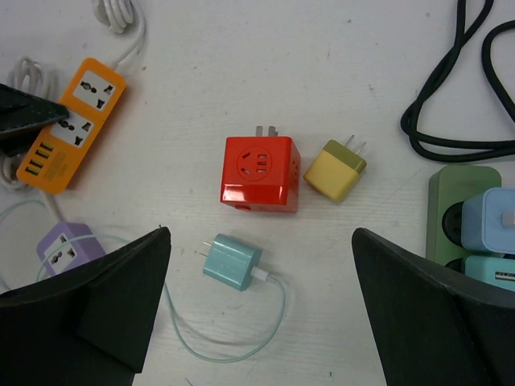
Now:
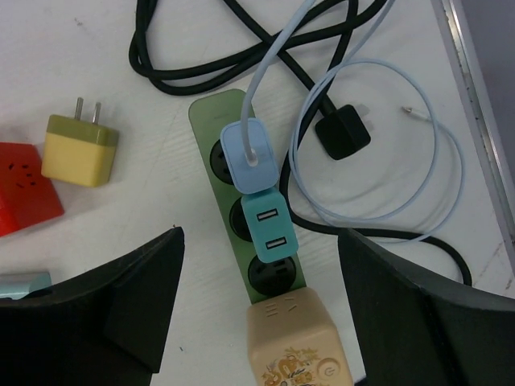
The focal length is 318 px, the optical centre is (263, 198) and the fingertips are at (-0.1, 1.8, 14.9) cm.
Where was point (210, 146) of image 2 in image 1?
[447, 205]
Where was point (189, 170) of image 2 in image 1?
[409, 220]
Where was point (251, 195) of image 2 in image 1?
[495, 253]
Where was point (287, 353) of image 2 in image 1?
out of view
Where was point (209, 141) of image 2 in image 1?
[449, 200]
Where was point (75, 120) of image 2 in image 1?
[345, 148]
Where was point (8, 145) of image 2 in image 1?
[296, 149]
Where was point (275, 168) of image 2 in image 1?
out of view
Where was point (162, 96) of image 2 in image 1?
[412, 155]
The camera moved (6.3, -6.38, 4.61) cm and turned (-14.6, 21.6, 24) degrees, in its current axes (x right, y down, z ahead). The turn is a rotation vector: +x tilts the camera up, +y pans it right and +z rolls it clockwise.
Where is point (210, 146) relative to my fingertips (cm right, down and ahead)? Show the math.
In image 1: (447, 205)
Lens distortion: small
Without the rotation = (447, 205) rotated by (14.6, -21.6, -24) degrees = (290, 81)
Shift in x = 290 - 210 = 80 px
Pixels from centre = 290 - 263 = 27 px
Depth = (focal length × move right - pixels from centre × move ahead) / shift = (318 × 6.3 - 27 × 4.61) / 80 = (2003.4 - 124.47) / 80 = 1878.93 / 80 = 23.5 cm
Right of the camera = (x - centre x) × depth / focal length = (210 - 263) × 23.5 / 318 = -3.9 cm
Down from the camera = (y - centre y) × depth / focal length = (146 - 198) × 23.5 / 318 = -3.8 cm
Offset = (right, down, depth) - fingertips = (-3.9, -3.8, 23.5) - (-0.1, 1.8, 14.9) = (-3.8, -5.6, 8.6) cm
Would closing now pinch that exact spot? no
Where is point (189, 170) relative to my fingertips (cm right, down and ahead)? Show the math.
In image 1: (409, 220)
Lens distortion: small
Without the rotation = (409, 220) rotated by (14.6, -21.6, -24) degrees = (265, 107)
Shift in x = 265 - 189 = 76 px
Pixels from centre = 265 - 263 = 2 px
Depth = (focal length × move right - pixels from centre × move ahead) / shift = (318 × 6.3 - 2 × 4.61) / 76 = (2003.4 - 9.22) / 76 = 1994.18 / 76 = 26.2 cm
Right of the camera = (x - centre x) × depth / focal length = (189 - 263) × 26.2 / 318 = -6.1 cm
Down from the camera = (y - centre y) × depth / focal length = (170 - 198) × 26.2 / 318 = -2.3 cm
Offset = (right, down, depth) - fingertips = (-6.1, -2.3, 26.2) - (-0.1, 1.8, 14.9) = (-6.0, -4.1, 11.3) cm
Would closing now pinch that exact spot? no
